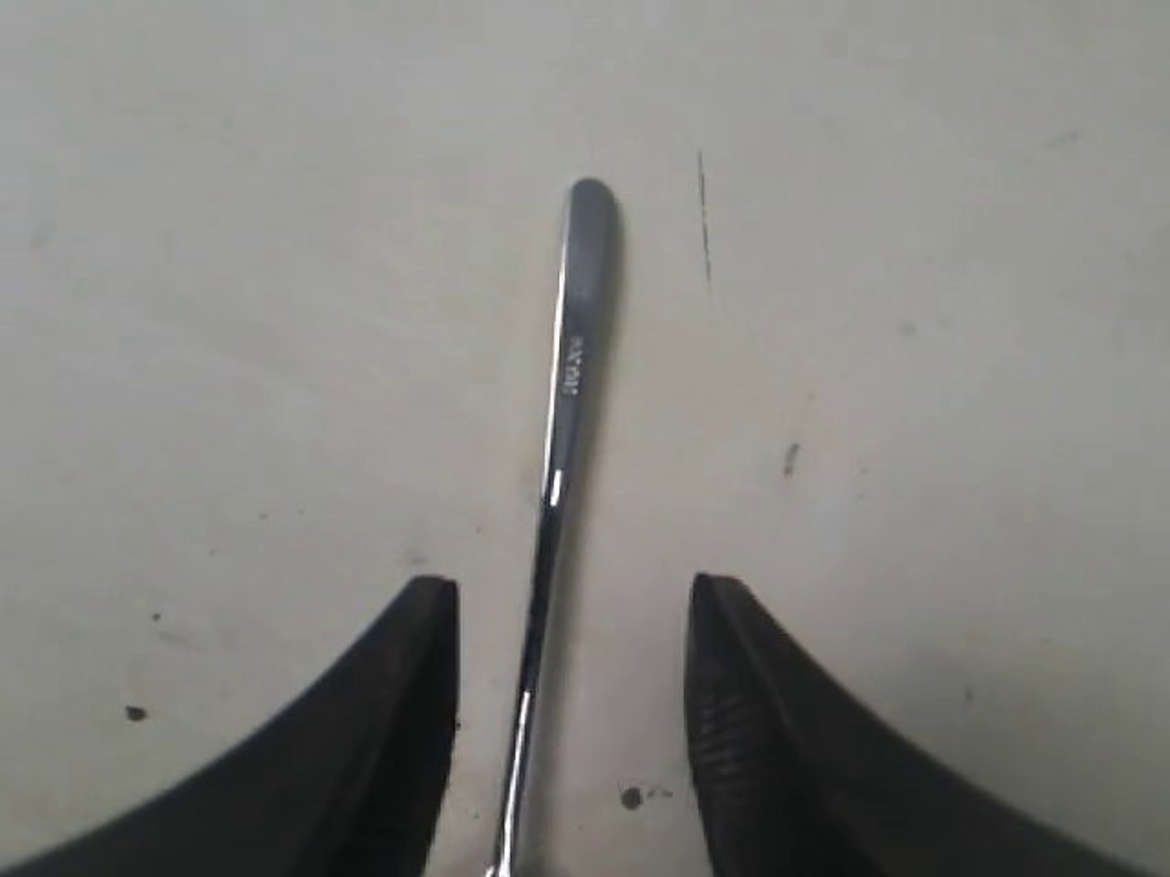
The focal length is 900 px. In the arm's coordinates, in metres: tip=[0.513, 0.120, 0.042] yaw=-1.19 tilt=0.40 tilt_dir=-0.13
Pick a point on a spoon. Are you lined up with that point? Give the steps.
Spoon: at (571, 366)
Spot straight below the gripper: (508, 548)
Gap right in the image ~ 0.013 m
Gap up in the image ~ 0.039 m
Image right, in the arm's axes = (cos(yaw), sin(yaw)) = (cos(-1.19), sin(-1.19)) = (0.372, -0.928)
Image up, in the arm's axes = (-sin(yaw), cos(yaw)) = (0.928, 0.372)
Move = gap right * image right + gap up * image up = 0.013 * (0.372, -0.928) + 0.039 * (0.928, 0.372) = (0.041, 0.002) m
New position = tip + move = (0.513, 0.120) + (0.041, 0.002) = (0.554, 0.122) m
Length of the move = sqrt(0.041**2 + 0.002**2) = 0.041 m
Lined up (within 0.02 m)? 0.041 >= 0.02, so no
